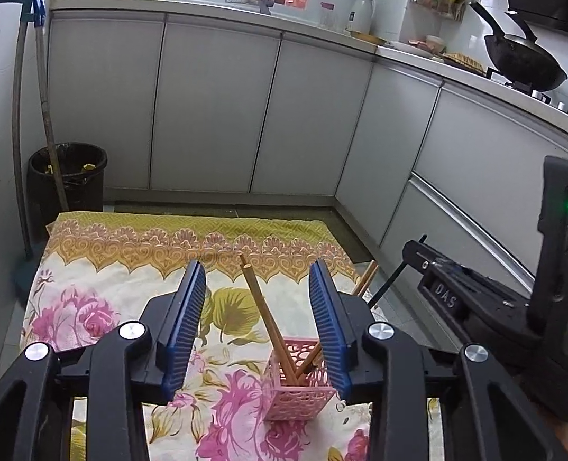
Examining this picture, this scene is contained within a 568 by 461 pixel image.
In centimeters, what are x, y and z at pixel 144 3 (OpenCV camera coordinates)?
(-42.2, -68.8, 75.2)

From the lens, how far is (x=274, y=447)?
0.343 m

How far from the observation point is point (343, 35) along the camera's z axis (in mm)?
1028

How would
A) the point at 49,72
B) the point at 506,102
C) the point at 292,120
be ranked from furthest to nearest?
the point at 292,120, the point at 49,72, the point at 506,102

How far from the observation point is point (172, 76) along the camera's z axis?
94.1 cm

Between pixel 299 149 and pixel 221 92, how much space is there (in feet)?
1.293

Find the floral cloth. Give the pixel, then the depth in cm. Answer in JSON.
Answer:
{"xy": [85, 310], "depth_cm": 41.6}

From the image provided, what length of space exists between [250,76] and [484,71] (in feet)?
3.337

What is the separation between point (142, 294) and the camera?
482mm

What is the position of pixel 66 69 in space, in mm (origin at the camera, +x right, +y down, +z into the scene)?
(-705, -504, 788)

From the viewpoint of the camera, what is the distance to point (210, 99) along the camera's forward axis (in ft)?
3.395

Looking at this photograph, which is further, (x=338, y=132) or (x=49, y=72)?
(x=338, y=132)

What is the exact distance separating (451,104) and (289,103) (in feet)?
1.928

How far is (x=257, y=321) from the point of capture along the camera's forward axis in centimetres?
51.2

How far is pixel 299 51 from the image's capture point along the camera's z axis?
103.1 centimetres

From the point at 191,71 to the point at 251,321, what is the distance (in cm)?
84.1

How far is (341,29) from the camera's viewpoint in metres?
1.454

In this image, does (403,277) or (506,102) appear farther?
(403,277)
